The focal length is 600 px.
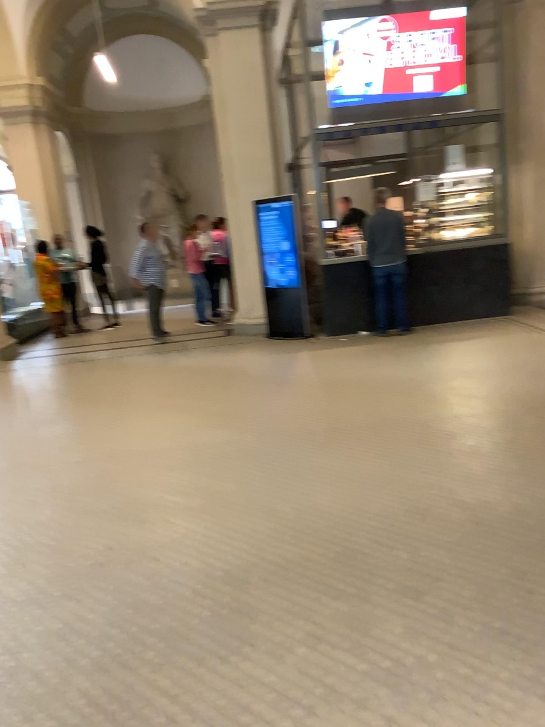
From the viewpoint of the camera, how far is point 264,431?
438 cm

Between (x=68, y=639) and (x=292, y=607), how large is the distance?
34.1 inches

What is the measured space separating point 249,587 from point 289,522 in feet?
1.83

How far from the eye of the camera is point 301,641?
2164 millimetres

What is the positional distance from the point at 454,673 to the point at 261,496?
61.5 inches

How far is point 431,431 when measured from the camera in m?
4.06

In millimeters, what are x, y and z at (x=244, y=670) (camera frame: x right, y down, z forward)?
(-101, 1053, 2059)

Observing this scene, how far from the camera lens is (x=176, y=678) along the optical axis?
6.72 ft

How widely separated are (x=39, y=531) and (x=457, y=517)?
2.17 meters

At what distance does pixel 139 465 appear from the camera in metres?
4.00

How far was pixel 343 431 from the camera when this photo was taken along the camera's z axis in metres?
4.23

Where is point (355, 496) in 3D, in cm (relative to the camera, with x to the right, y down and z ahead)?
(44, 73, 323)

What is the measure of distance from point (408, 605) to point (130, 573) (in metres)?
1.23

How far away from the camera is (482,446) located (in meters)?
3.74

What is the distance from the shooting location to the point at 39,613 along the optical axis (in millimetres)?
2502

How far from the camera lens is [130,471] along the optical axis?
3916 millimetres

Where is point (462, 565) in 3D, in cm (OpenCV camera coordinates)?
(79, 85, 252)
